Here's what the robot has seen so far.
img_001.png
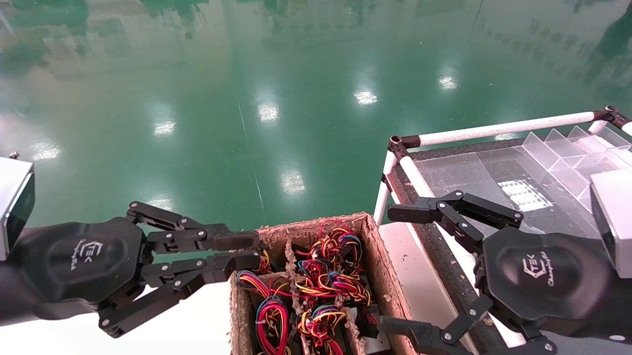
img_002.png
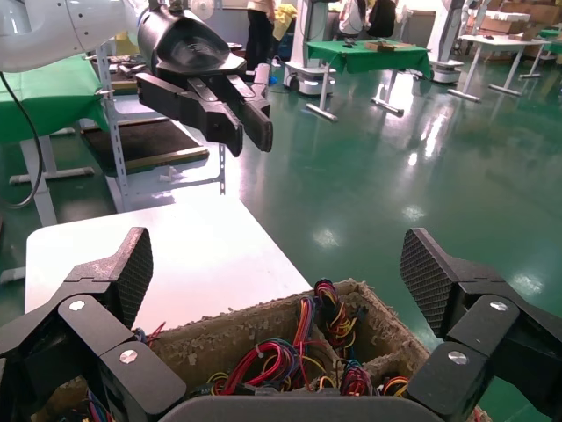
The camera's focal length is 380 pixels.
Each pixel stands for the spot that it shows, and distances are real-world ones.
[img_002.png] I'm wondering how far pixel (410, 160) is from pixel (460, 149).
0.53m

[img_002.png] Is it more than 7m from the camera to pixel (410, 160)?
nope

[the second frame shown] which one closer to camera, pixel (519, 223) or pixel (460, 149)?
pixel (519, 223)

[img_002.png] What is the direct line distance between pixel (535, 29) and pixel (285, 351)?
7.00m

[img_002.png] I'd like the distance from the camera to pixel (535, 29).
5.74m

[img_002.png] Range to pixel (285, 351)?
0.40m

